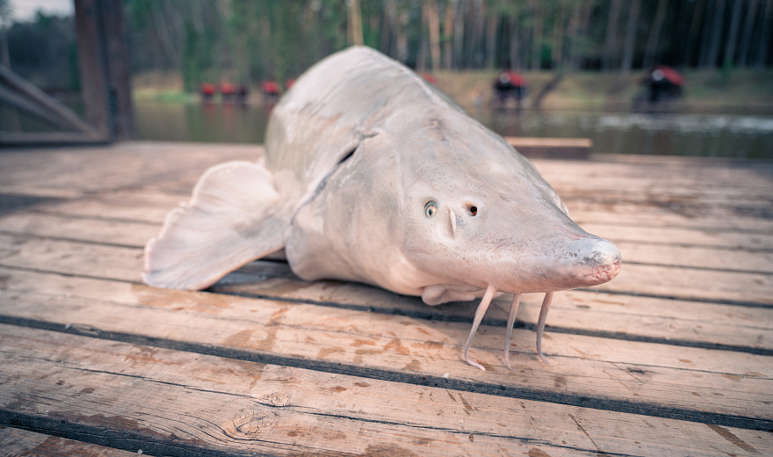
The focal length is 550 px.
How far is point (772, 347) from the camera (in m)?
0.45
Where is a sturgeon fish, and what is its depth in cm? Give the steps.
Location: (382, 201)
Edges: (199, 180), (617, 250)
Size in pixels = √((617 − 199)² + (250 − 180)²) = 424 px
Real size ≈ 38.0 cm
Distance = focal length × real size ÷ size in pixels = 550 × 38.0 ÷ 424 = 49.3 cm
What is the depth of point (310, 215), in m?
0.53
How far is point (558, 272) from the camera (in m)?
0.35
